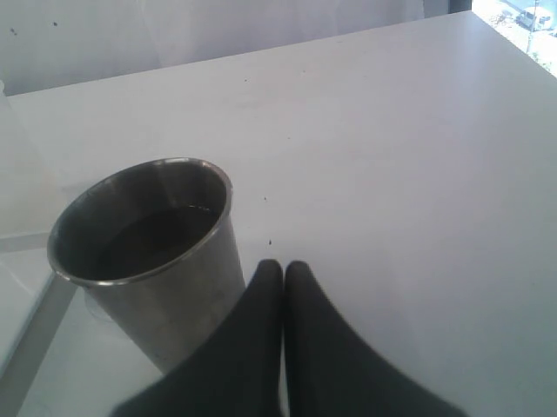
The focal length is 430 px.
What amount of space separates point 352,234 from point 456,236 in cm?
8.1

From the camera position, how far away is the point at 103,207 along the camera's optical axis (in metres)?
0.24

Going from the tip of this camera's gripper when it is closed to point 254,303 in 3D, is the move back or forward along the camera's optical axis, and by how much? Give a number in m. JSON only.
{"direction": "back", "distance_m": 0.029}

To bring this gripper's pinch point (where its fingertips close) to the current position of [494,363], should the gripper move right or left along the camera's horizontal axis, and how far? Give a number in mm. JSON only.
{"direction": "right", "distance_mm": 127}

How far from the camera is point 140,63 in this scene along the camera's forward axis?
781 mm

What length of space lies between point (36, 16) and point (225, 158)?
0.49 m

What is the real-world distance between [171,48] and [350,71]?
0.34m

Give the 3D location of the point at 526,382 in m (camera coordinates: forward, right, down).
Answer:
(0.245, 0.141, 0.110)

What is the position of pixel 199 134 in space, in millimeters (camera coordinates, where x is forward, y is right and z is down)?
(542, -98, -70)

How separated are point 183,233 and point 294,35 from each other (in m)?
0.60

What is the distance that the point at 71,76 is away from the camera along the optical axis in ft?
2.59

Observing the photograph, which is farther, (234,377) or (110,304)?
(110,304)

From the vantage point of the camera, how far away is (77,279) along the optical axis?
179 mm

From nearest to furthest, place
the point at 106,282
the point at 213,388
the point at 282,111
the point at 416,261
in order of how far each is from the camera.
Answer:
1. the point at 213,388
2. the point at 106,282
3. the point at 416,261
4. the point at 282,111

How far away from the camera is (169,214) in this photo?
10.08 inches

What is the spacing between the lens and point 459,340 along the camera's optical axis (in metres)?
0.27

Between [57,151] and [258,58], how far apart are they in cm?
33.8

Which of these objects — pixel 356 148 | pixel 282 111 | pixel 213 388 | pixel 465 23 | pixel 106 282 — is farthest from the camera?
pixel 465 23

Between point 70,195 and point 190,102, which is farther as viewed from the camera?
point 190,102

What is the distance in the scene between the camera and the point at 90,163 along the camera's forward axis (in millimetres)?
525

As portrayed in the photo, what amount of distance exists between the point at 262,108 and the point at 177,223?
341 mm

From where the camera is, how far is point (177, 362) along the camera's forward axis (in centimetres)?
23.2

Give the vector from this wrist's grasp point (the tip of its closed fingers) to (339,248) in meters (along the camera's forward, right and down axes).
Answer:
(0.231, 0.050, 0.015)

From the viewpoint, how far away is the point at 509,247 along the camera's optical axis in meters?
0.32

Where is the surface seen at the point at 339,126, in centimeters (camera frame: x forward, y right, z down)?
(50.3, 7.3, -7.4)

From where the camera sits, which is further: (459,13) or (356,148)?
(459,13)

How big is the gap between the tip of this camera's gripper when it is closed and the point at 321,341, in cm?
4.4
